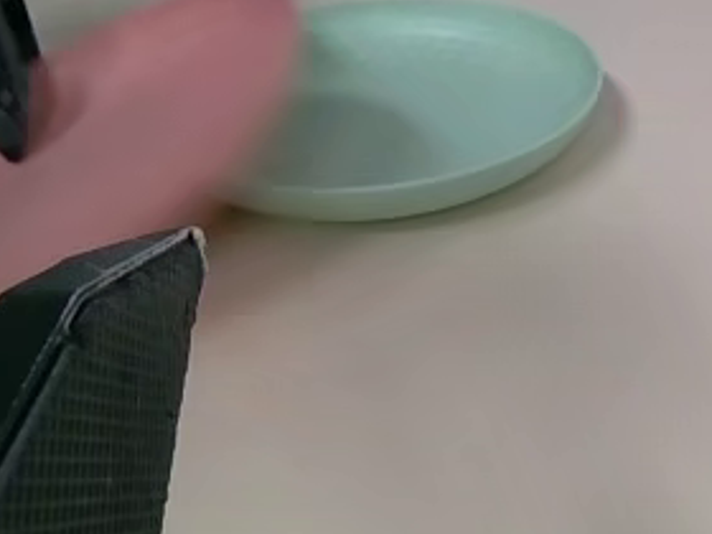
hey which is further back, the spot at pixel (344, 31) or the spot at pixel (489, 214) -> Between the spot at pixel (344, 31) and the spot at pixel (489, 214), the one lying at greater depth is the spot at pixel (344, 31).
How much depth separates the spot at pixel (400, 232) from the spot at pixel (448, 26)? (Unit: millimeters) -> The extra depth of the spot at pixel (448, 26) over the spot at pixel (400, 232) is 113 mm.
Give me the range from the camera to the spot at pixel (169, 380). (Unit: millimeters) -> Seen from the camera, the spot at pixel (169, 380) lies at a depth of 91 mm.
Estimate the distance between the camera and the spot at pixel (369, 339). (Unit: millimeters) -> From the lens, the spot at pixel (369, 339) is about 314 mm away.
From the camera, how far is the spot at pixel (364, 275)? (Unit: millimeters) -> The spot at pixel (364, 275) lies at roughly 341 mm from the camera.
